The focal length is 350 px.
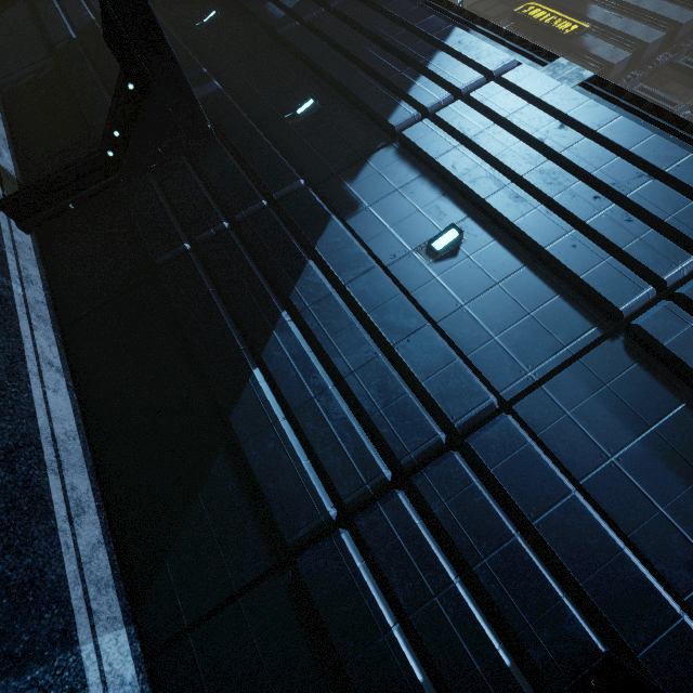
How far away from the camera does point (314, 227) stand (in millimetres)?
6914

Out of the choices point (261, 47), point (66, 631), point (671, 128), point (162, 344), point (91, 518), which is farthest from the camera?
point (261, 47)

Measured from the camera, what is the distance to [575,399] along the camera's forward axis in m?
5.11

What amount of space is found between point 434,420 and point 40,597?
522cm

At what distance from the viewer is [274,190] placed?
296 inches

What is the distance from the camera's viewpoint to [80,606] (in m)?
4.20

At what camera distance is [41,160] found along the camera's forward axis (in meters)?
9.63

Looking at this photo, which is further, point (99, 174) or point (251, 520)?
point (99, 174)

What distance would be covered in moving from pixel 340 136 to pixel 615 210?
5.95 m

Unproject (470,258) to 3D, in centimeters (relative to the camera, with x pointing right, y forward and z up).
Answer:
(228, 636, 162)

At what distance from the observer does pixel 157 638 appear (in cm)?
460

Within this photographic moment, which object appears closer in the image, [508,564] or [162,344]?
[508,564]

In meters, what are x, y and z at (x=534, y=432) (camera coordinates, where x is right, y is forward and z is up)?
(2.71, 5.00, -1.24)

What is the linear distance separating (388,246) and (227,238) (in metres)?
3.28

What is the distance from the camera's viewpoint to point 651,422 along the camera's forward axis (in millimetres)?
4840

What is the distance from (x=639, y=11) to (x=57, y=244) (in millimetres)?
37840

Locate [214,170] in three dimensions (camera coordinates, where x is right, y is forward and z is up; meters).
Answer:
(-3.06, 8.07, 4.10)

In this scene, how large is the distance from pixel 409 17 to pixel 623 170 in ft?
24.5

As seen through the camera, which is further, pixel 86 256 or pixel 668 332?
pixel 86 256

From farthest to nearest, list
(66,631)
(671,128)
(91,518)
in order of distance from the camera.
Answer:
(671,128) > (91,518) > (66,631)

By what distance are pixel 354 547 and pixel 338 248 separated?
16.3 feet

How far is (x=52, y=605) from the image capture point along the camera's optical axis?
3.92 m

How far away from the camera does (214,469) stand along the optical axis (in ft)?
17.8
